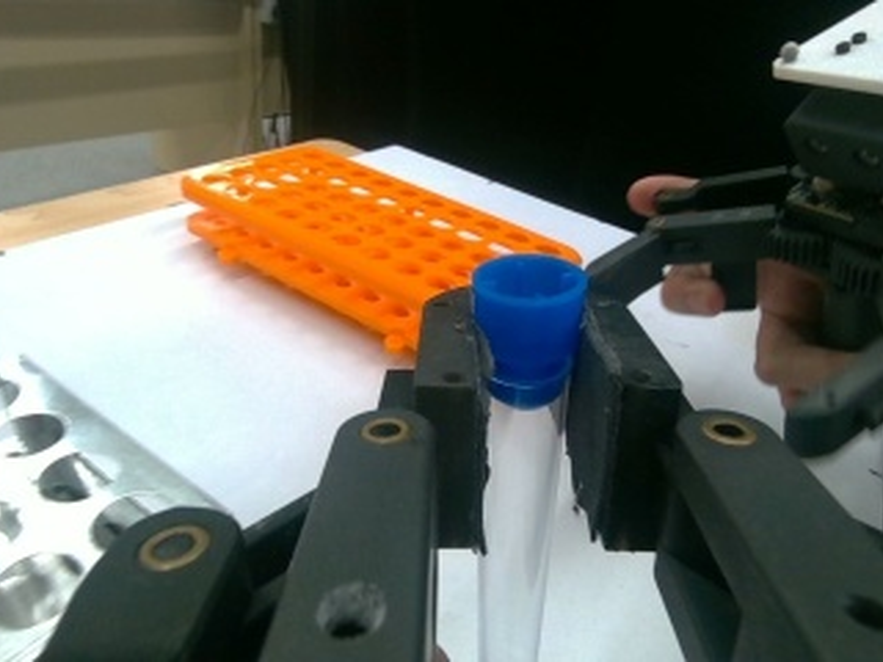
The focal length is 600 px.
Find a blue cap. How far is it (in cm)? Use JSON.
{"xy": [520, 279], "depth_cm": 10.9}
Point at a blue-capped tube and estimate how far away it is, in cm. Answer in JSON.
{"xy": [525, 442], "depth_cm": 10.2}
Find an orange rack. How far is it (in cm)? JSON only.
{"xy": [362, 241], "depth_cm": 35.0}
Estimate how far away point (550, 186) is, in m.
1.205
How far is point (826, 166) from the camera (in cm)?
21.5
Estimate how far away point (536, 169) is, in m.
1.216
